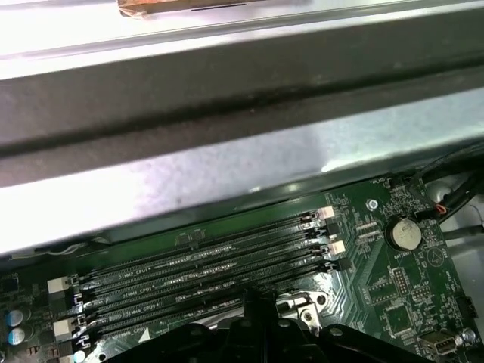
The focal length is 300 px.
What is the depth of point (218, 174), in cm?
3.5
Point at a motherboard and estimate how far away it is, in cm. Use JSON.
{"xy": [355, 243], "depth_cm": 19.2}
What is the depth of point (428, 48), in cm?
4.1
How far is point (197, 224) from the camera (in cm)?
18.0
